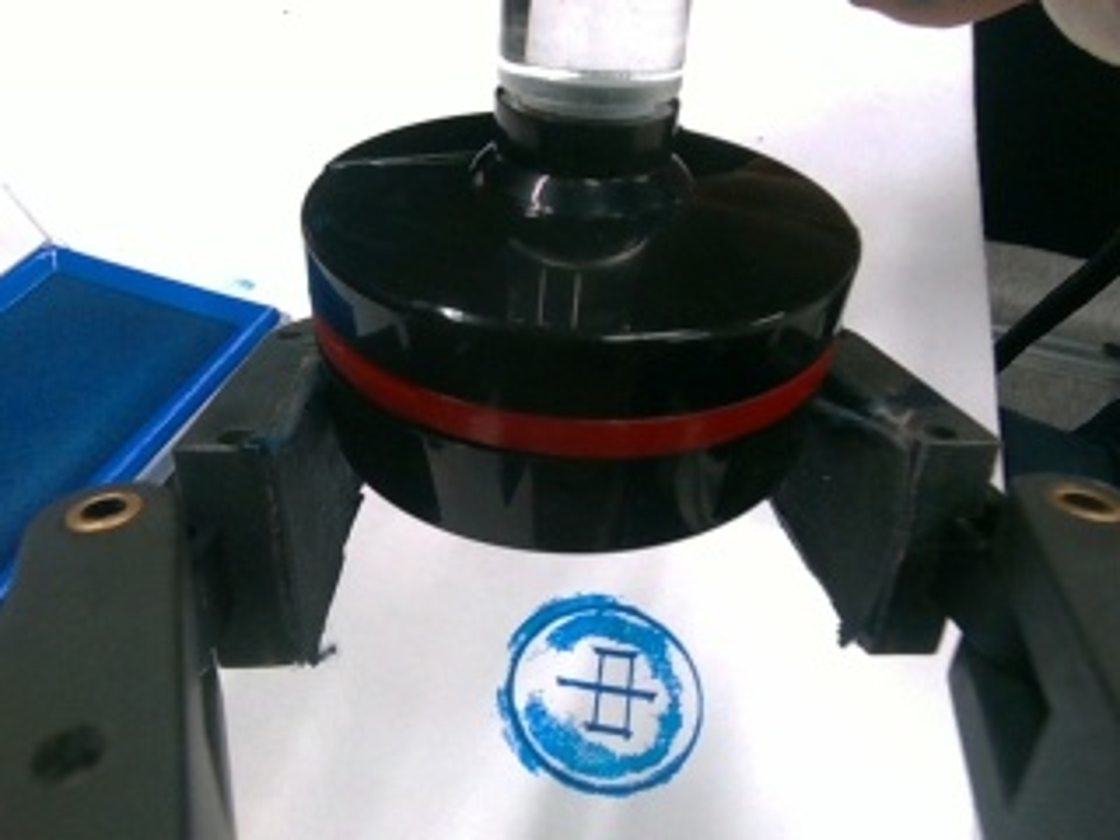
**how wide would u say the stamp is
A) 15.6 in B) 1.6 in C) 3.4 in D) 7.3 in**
B

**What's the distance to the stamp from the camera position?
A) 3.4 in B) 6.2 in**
B

